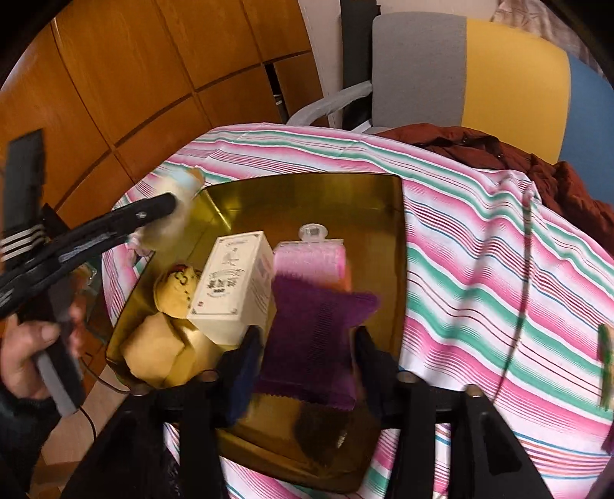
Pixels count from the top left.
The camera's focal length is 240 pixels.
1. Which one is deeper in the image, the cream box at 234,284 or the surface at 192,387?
In terms of distance to the camera, between the surface at 192,387 and the cream box at 234,284 the larger belongs to the cream box at 234,284.
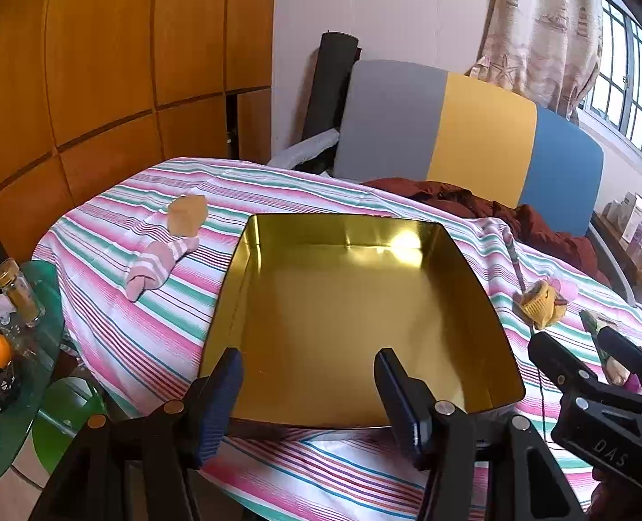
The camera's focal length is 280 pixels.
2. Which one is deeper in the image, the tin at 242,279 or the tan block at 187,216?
In terms of distance to the camera, between the tan block at 187,216 and the tin at 242,279 the larger belongs to the tan block.
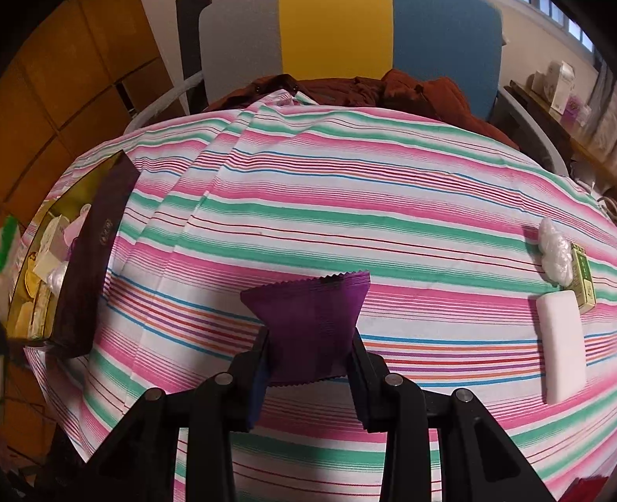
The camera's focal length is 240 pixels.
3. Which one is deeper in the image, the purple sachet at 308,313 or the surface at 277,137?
In terms of distance to the camera, between the surface at 277,137 and the purple sachet at 308,313 the larger belongs to the surface at 277,137.
